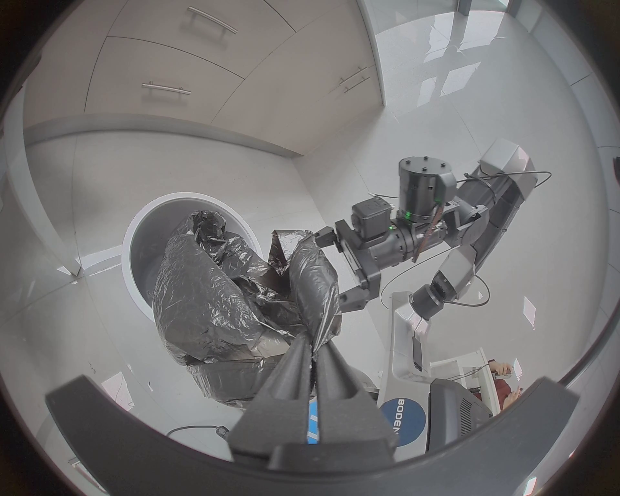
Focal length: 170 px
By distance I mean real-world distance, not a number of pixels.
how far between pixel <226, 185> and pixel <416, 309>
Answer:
about 79.1 centimeters
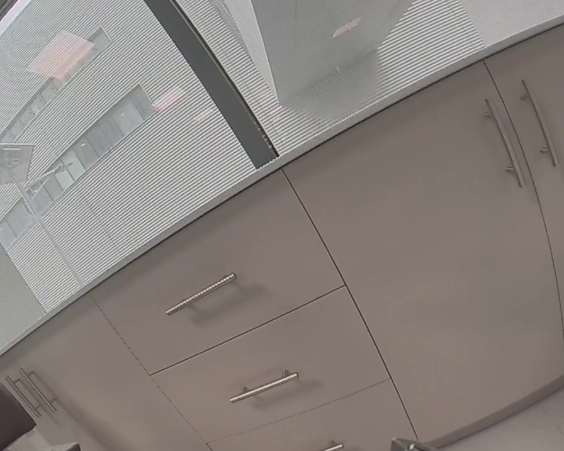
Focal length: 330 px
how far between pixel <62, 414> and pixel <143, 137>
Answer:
about 85.9 centimeters
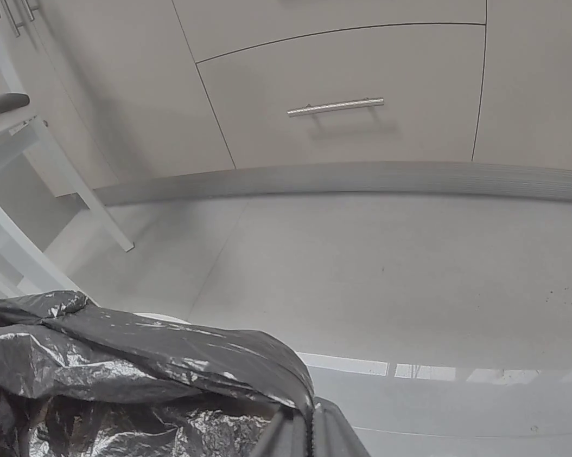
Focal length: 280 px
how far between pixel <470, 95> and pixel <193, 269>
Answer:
about 58.1 centimeters
